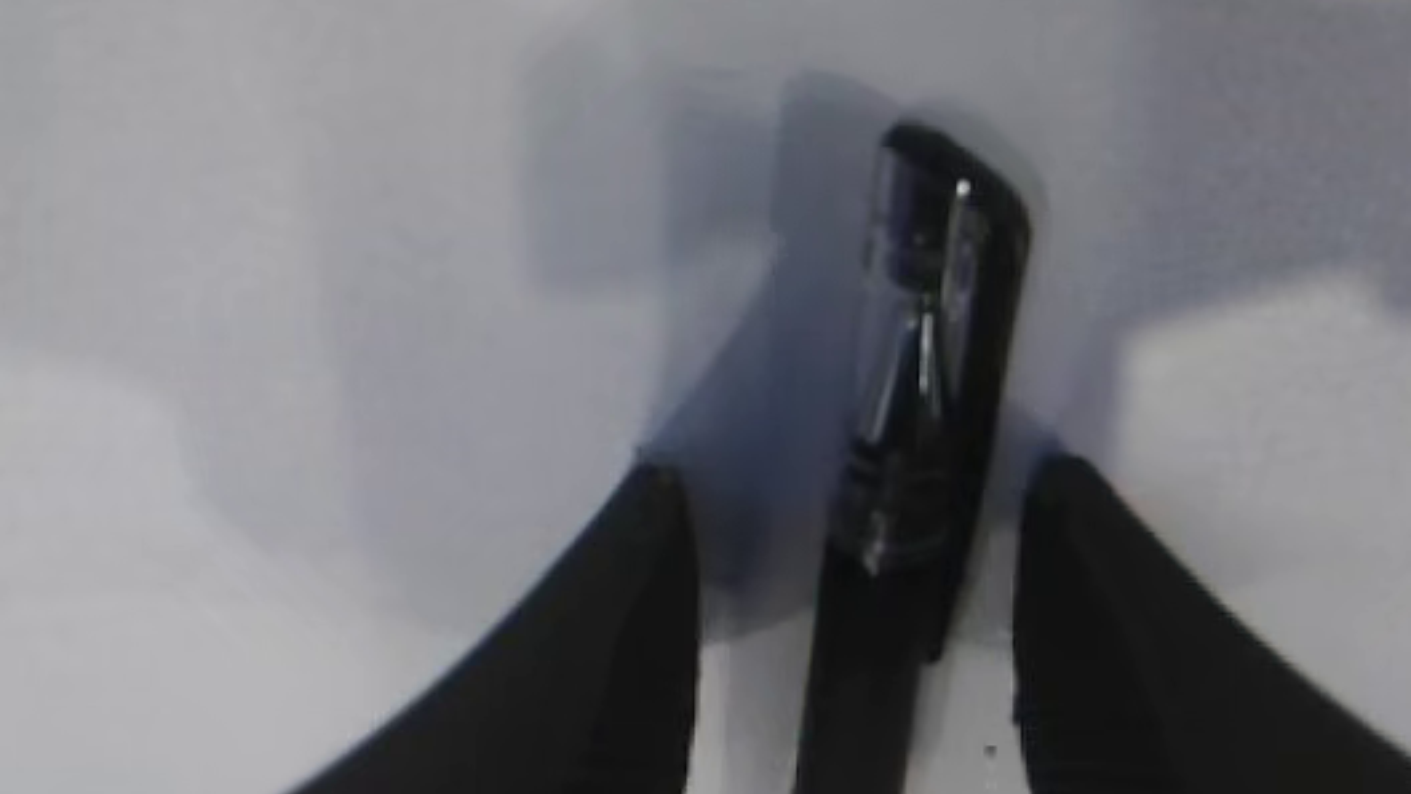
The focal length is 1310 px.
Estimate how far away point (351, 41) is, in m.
0.102
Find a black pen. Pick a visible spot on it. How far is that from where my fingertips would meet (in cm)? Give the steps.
Where the fingertips would meet: pixel (848, 502), depth: about 12.1 cm
Black pen: pixel (923, 359), depth: about 10.6 cm
Forward = object depth - fingertip depth = 10.6 - 12.1 = -1.5 cm
Right of the fingertips: about 0.6 cm
Down from the fingertips: about -1.5 cm
Straight-line distance = sqrt(forward^2 + right^2 + down^2) = sqrt((-1.5)^2 + 0.6^2 + (-1.5)^2) = 2.2 cm
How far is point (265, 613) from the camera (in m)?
0.121
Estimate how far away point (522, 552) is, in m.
0.119
